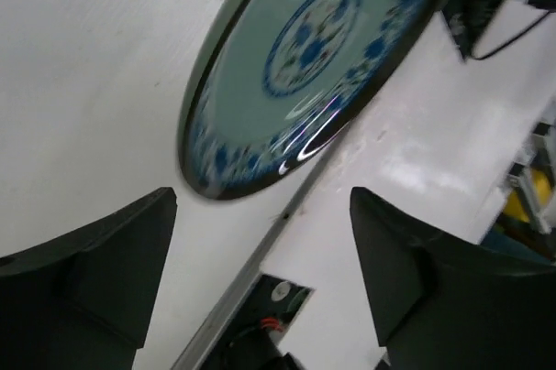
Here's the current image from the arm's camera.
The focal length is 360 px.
To center on the plate at column 299, row 68, the arm must translate right.
The forward distance from the fingertips along the tool axis to the plate at column 299, row 68 is 4 cm.
